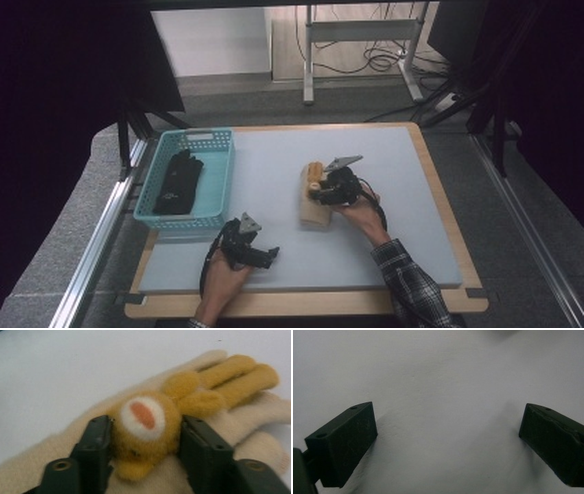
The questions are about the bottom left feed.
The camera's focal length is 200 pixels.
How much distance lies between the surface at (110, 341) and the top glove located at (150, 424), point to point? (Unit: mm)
150 millimetres

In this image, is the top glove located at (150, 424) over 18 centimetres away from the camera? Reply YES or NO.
NO

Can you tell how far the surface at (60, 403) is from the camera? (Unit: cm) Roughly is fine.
17 centimetres

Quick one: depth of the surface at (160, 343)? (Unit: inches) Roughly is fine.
8 inches

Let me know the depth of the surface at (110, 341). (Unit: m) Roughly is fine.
0.22 metres

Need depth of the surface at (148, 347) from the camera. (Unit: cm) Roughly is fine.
21 centimetres

